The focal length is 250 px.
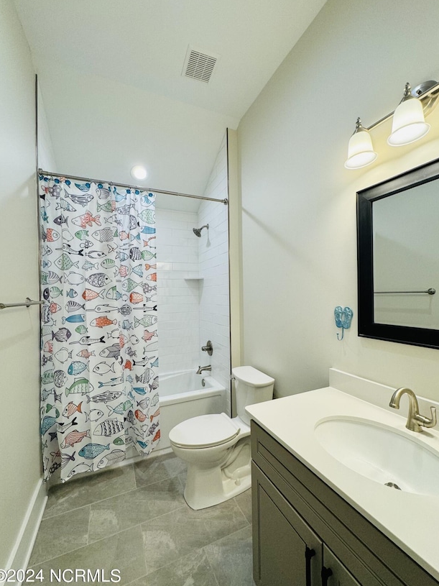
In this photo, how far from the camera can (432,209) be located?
0.89m

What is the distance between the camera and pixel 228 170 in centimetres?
225

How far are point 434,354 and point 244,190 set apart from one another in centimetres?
174

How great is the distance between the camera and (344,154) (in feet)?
4.00

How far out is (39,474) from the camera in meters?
1.60

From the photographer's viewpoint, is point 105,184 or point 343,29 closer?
point 343,29

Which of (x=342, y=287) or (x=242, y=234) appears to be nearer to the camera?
(x=342, y=287)

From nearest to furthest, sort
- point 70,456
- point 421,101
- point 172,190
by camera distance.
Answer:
point 421,101 → point 70,456 → point 172,190

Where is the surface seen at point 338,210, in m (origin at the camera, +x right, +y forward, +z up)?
(0.60, 1.25, 0.42)

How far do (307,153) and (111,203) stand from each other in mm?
1417

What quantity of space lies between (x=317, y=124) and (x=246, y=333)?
151 centimetres

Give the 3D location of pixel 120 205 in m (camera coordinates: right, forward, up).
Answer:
(-0.77, 1.94, 0.68)

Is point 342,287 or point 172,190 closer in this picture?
point 342,287

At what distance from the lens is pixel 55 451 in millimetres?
1748

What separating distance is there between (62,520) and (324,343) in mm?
1867

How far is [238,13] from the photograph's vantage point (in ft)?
4.56

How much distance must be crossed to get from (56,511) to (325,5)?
3.29 meters

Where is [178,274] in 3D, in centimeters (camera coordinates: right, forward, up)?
(-48, 296, 22)

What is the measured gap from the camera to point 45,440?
1.69 metres

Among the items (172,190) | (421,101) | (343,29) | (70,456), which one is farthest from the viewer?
(172,190)

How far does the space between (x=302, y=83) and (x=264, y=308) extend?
4.67ft

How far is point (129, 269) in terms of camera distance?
196cm

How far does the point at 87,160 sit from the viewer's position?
2198 millimetres
